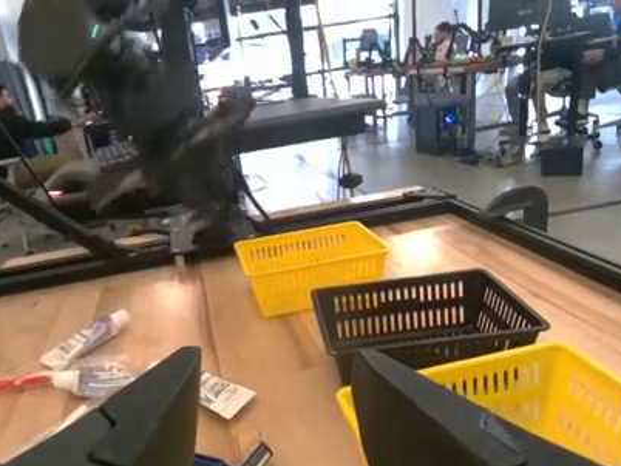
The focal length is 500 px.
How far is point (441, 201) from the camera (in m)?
0.78
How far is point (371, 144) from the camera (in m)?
4.91
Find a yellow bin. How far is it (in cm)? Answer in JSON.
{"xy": [541, 384], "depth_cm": 32.2}
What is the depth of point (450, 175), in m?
3.86
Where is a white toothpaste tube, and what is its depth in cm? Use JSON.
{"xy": [105, 329], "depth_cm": 53.7}
